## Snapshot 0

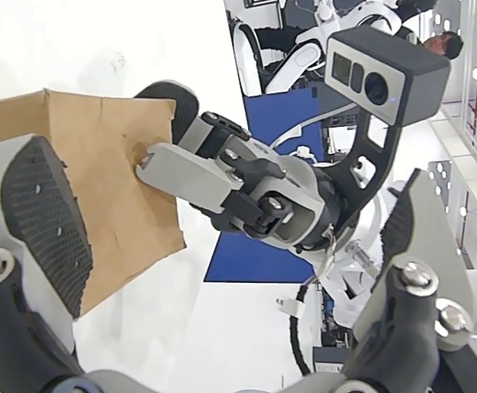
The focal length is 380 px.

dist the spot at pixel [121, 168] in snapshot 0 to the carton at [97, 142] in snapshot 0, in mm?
They're about 21 mm apart.
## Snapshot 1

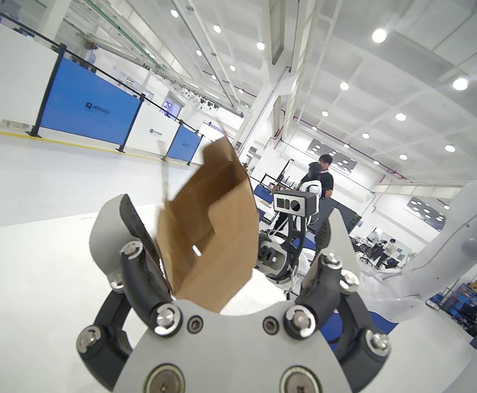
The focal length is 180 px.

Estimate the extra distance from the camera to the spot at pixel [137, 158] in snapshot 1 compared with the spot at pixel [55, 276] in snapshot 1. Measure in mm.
Close to 3218 mm.
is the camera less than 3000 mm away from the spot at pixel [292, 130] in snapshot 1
No.
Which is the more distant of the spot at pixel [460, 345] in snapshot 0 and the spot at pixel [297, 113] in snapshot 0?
The spot at pixel [297, 113] in snapshot 0 is deeper.
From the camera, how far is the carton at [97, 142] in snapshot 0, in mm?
Depth: 156 mm.
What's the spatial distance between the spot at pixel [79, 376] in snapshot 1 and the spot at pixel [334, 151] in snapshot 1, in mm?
About 8625 mm, straight-line.
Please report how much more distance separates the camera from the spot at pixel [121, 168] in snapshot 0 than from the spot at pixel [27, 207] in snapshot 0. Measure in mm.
About 80 mm further away.
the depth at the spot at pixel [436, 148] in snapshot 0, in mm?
The spot at pixel [436, 148] in snapshot 0 sits about 6610 mm away.
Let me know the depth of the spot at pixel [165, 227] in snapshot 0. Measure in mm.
205 mm.
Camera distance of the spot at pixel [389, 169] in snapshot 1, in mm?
Somewhere near 6686 mm.
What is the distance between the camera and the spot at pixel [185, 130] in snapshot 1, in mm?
It's about 4646 mm away.
